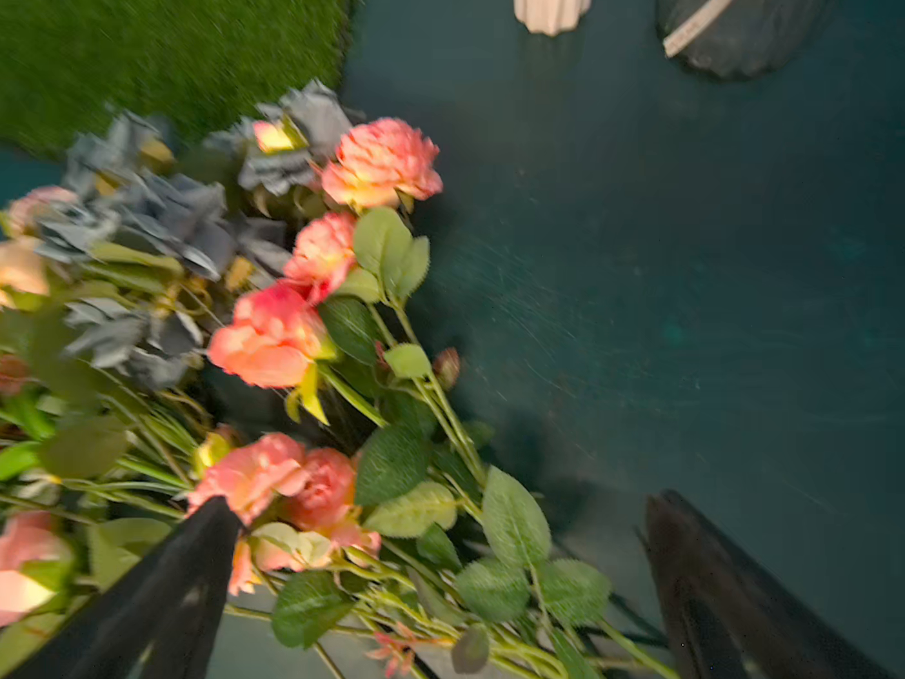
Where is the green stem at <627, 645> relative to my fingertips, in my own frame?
4.6 inches to the right; 8.2 inches down; 3.2 inches forward
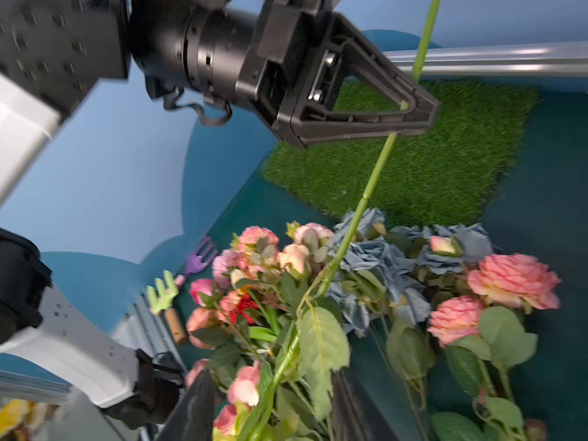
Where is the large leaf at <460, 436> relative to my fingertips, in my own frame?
8.0 inches to the right; 9.4 inches down; 5.0 inches forward
